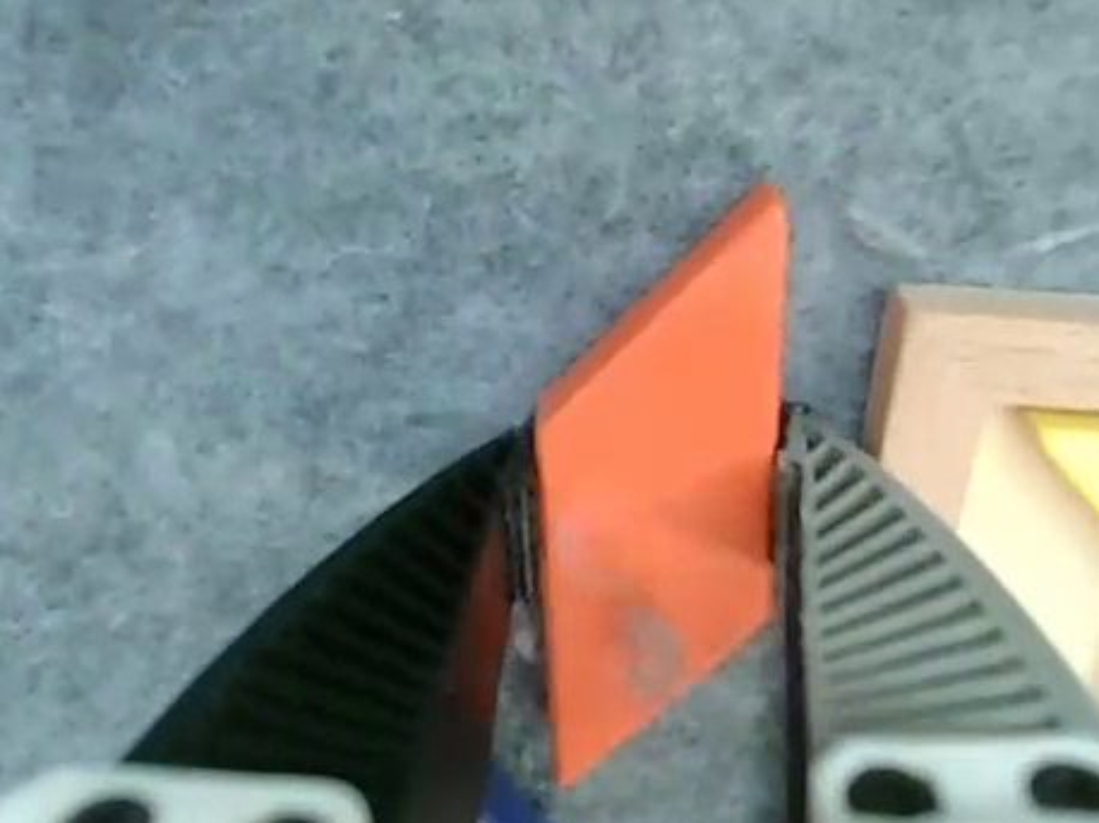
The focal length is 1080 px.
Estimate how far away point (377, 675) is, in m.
0.091
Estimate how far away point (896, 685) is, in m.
0.086
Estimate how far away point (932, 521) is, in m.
0.103
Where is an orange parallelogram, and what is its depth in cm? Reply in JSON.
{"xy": [658, 430], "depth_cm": 11.3}
